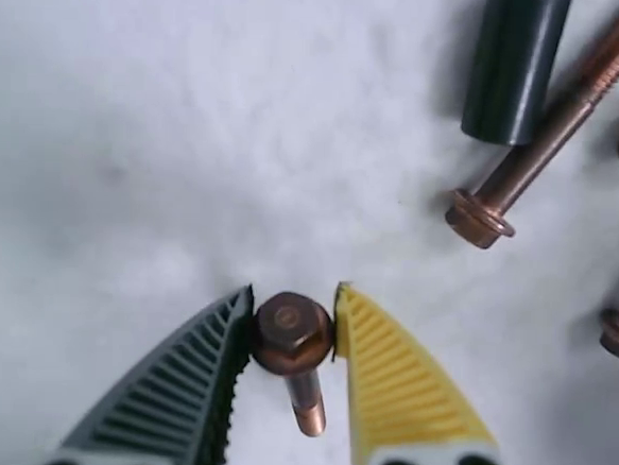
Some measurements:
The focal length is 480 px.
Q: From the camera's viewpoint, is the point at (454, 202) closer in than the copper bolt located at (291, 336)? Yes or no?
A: No
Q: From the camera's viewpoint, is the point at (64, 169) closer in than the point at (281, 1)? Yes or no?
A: No
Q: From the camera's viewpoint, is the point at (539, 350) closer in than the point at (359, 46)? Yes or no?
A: No
